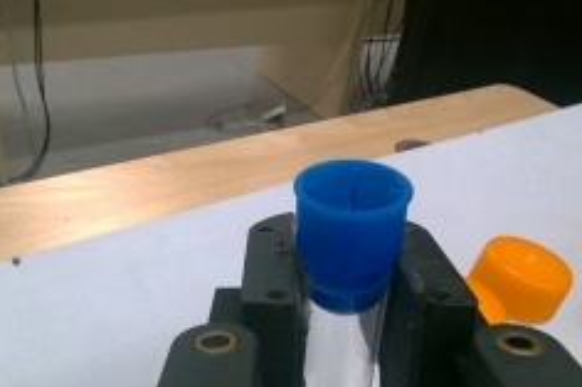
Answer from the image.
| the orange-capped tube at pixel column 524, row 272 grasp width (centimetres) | 2.0 |
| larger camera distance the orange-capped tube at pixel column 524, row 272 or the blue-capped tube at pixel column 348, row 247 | orange-capped tube |
